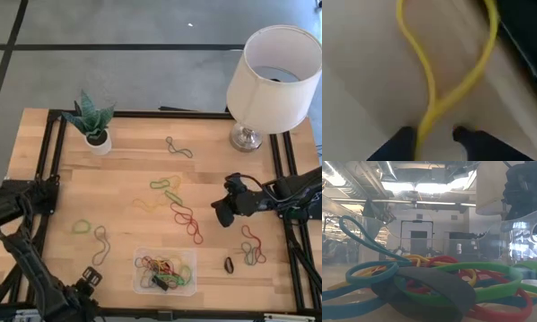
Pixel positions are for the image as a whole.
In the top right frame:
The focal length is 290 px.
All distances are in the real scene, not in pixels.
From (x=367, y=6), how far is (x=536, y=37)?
1.94 inches

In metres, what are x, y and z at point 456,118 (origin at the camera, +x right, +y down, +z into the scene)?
(0.009, 0.012, 0.096)

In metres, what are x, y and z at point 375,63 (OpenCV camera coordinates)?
(-0.017, -0.005, 0.090)

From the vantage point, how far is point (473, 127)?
3.80 inches

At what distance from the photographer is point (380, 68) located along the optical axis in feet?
0.295

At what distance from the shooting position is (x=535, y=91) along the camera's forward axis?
9.2 centimetres

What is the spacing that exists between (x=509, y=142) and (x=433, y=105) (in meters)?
0.028

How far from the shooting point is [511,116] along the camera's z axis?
0.094 metres

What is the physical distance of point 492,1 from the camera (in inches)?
3.30

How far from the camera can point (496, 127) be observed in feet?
0.315

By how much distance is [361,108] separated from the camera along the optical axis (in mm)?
94

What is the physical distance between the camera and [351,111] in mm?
95

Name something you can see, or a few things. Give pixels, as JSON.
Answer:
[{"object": "yellow rubber band", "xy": [444, 41]}]

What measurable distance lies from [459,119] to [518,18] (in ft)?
0.117
